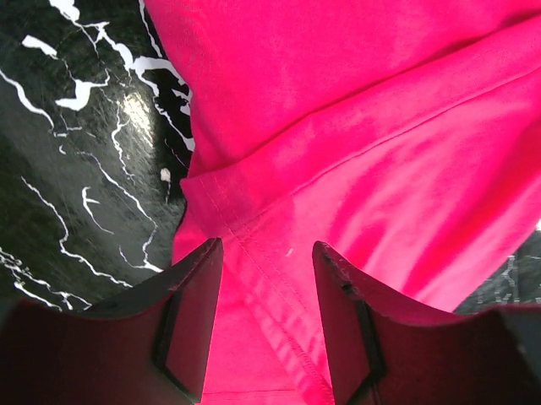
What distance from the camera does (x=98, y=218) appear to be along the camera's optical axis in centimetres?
16.2

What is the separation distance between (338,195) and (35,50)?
0.144 meters

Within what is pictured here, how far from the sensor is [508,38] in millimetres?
148

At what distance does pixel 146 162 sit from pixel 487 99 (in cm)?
16.8

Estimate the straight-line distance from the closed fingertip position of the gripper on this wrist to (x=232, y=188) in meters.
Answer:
0.032

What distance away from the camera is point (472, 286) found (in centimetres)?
22.9

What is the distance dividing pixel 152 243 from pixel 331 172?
0.329 feet

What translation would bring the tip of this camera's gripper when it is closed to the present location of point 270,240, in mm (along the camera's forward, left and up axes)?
(22, -1, 1)

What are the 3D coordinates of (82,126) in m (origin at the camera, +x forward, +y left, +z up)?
(0.140, 0.081, 0.034)

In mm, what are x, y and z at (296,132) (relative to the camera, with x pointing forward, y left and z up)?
(150, -11, 33)

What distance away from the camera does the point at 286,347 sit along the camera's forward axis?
8.47 inches

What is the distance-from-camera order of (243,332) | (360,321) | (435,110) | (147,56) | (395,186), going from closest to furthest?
(360,321) < (147,56) < (435,110) < (395,186) < (243,332)

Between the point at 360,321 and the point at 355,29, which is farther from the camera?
the point at 355,29

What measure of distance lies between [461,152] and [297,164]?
0.095 meters

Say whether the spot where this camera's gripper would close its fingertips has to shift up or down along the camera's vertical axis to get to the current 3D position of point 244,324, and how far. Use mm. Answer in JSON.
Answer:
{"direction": "down", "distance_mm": 57}

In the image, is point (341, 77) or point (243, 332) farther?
point (243, 332)

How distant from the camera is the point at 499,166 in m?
0.183

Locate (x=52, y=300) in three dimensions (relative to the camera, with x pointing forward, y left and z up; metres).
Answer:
(0.180, 0.121, -0.053)

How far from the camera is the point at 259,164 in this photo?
0.149m

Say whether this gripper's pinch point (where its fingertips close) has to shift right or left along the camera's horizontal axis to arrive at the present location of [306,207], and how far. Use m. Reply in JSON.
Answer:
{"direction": "right", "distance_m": 0.019}

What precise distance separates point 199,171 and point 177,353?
0.089 metres

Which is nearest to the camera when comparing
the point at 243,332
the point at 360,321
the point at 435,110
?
the point at 360,321

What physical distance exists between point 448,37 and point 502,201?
0.323ft

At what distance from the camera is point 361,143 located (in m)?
0.156

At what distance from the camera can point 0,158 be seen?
14.0 cm

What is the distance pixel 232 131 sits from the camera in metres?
0.145

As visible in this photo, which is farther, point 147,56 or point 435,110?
point 435,110
